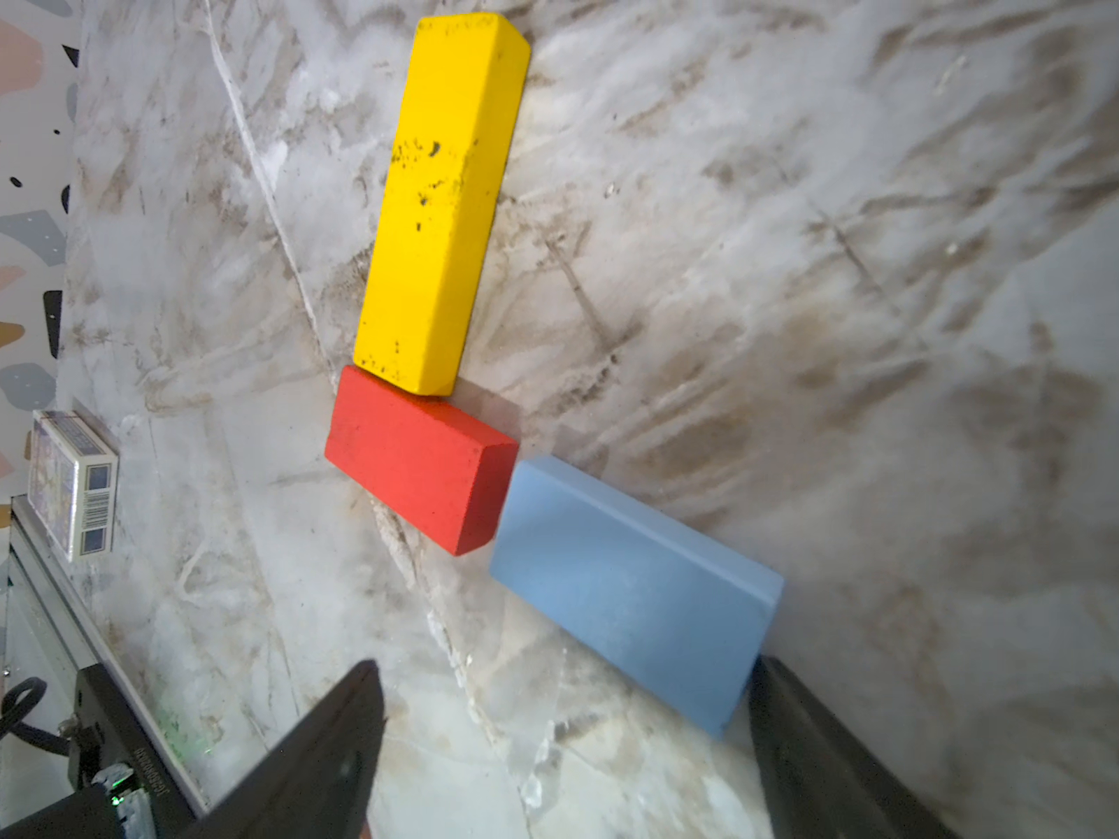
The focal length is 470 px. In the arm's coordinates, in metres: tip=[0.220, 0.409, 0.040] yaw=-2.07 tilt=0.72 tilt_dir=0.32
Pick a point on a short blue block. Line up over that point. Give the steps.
Short blue block: pixel (633, 589)
Spot straight below the gripper: (621, 643)
Error right in the image ≈ 0.010 m
Error up in the image ≈ 0.019 m
Image right, in the arm's axes = (cos(yaw), sin(yaw)) = (cos(-2.07), sin(-2.07)) = (-0.479, -0.878)
Image up, in the arm's axes = (-sin(yaw), cos(yaw)) = (0.878, -0.479)
Move = error right · image right + error up · image up = 0.010 · (-0.479, -0.878) + 0.019 · (0.878, -0.479) = (0.012, -0.018) m
Target = tip + move = (0.220, 0.409) + (0.012, -0.018) = (0.232, 0.391) m
Length of the move = √(0.012² + (-0.018)²) = 0.022 m
Already lined up (within 0.02 m)? 0.022 ≥ 0.02, so no
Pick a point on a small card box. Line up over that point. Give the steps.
Small card box: pixel (73, 494)
Spot straight below the gripper: (621, 643)
Error right in the image ≈ -0.327 m
Error up in the image ≈ 0.009 m
Image right, in the arm's axes = (cos(yaw), sin(yaw)) = (cos(-2.07), sin(-2.07)) = (-0.479, -0.878)
Image up, in the arm's axes = (-sin(yaw), cos(yaw)) = (0.878, -0.479)
Move = error right · image right + error up · image up = -0.327 · (-0.479, -0.878) + 0.009 · (0.878, -0.479) = (0.165, 0.283) m
Target = tip + move = (0.220, 0.409) + (0.165, 0.283) = (0.385, 0.692) m
Length of the move = √(0.165² + 0.283²) = 0.328 m
Already lined up (within 0.02 m)? 0.328 ≥ 0.02, so no
